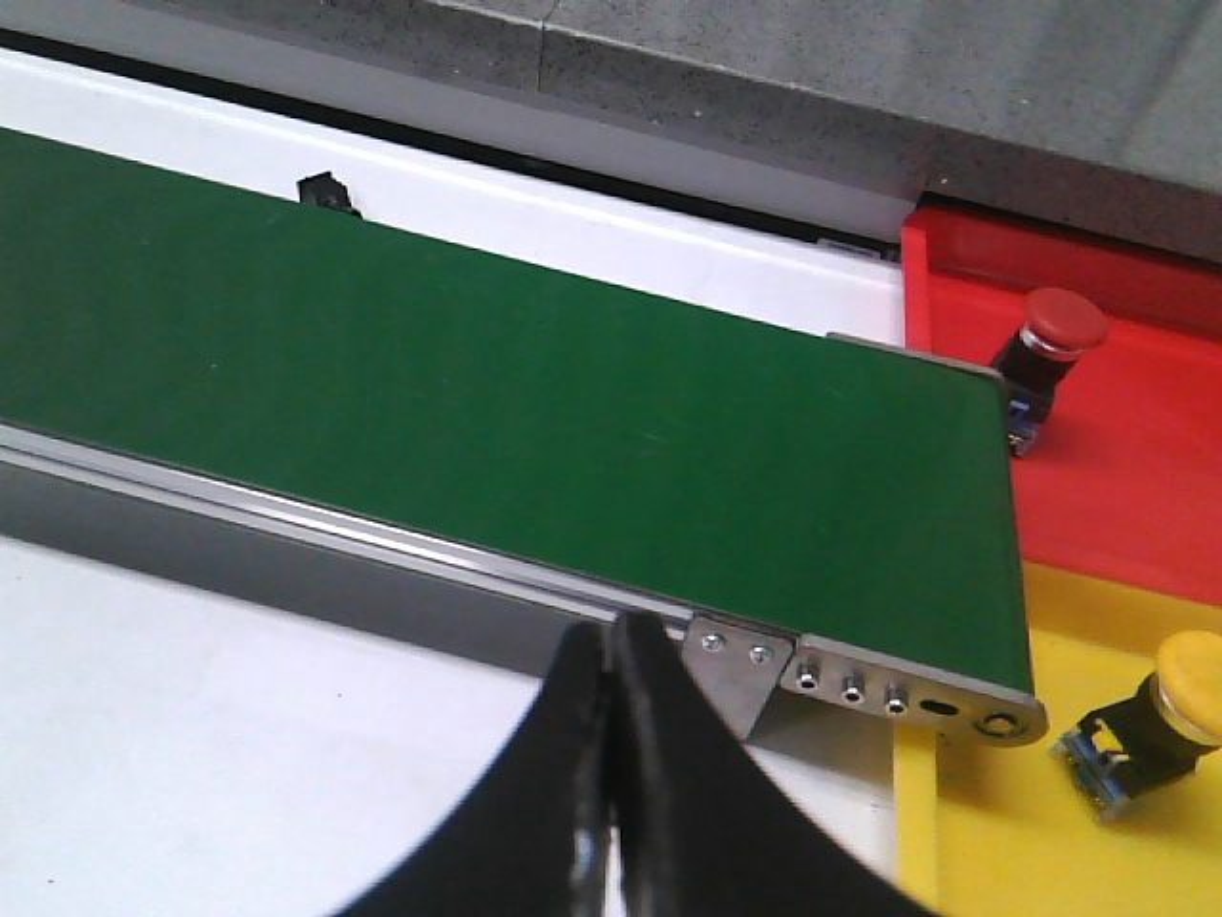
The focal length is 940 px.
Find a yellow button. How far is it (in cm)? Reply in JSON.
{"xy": [1190, 658], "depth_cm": 30.1}
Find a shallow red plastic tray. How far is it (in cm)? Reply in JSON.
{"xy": [1117, 486], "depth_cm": 45.5}
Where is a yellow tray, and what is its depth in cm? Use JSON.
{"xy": [999, 831], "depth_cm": 33.2}
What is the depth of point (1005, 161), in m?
0.497
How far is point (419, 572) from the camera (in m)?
0.314
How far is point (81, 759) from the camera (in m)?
0.310
